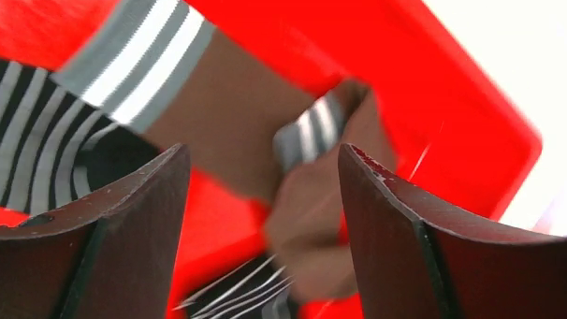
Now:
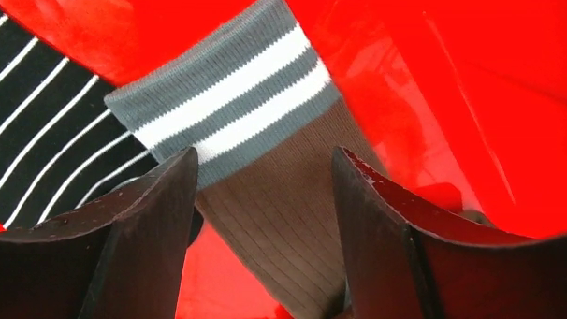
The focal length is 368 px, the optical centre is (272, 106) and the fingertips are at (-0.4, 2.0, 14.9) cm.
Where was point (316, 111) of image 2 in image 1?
[204, 42]
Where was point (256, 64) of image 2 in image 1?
[149, 21]
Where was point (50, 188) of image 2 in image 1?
[30, 168]
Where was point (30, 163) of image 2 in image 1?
[10, 150]
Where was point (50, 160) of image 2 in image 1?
[24, 143]
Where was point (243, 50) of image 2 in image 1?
[136, 15]
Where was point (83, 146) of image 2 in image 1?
[46, 121]
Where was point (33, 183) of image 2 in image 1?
[16, 168]
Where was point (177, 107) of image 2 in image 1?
[107, 66]
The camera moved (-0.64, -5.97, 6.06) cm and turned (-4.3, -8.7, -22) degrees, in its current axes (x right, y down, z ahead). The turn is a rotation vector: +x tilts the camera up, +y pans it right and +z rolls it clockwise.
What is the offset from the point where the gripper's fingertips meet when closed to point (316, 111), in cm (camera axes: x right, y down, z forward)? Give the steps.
Same point in image 1: (204, 42)
Lens distortion: small
Without the rotation = (204, 42) rotated by (4.3, 8.7, 22) degrees = (293, 4)
Shift in y = 4 - 111 = -107 px
Pixels from centre = 4 - 106 = -102 px
Depth = (focal length * move down - pixels from centre * move ahead) / shift = (368 * (-5.97) - (-102) * 6.06) / (-107) = (-2196.96 - (-618.12)) / (-107) = -1578.84 / (-107) = 14.8 cm
Right of the camera = (x - centre x) * depth / focal length = (316 - 272) * 14.8 / 368 = 1.8 cm
Down from the camera = (y - centre y) * depth / focal length = (111 - 106) * 14.8 / 368 = 0.2 cm
From the fingertips = (right, down, depth) - fingertips = (1.8, 0.2, 14.8) - (-0.4, 2.0, 14.9) = (2.2, -1.8, -0.1) cm
Would closing now pinch that exact spot? maybe
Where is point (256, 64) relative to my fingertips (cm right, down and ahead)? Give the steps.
Same point in image 1: (149, 21)
Lens distortion: small
Without the rotation = (149, 21) rotated by (4.3, 8.7, 22) degrees = (250, -34)
Shift in y = -34 - 64 = -98 px
Pixels from centre = -34 - 106 = -140 px
Depth = (focal length * move down - pixels from centre * move ahead) / shift = (368 * (-5.97) - (-140) * 6.06) / (-98) = (-2196.96 - (-848.4)) / (-98) = -1348.56 / (-98) = 13.8 cm
Right of the camera = (x - centre x) * depth / focal length = (256 - 272) * 13.8 / 368 = -0.6 cm
Down from the camera = (y - centre y) * depth / focal length = (64 - 106) * 13.8 / 368 = -1.6 cm
From the fingertips = (right, down, depth) - fingertips = (-0.6, -1.6, 13.8) - (-0.4, 2.0, 14.9) = (-0.2, -3.6, -1.1) cm
Would closing now pinch that exact spot? no
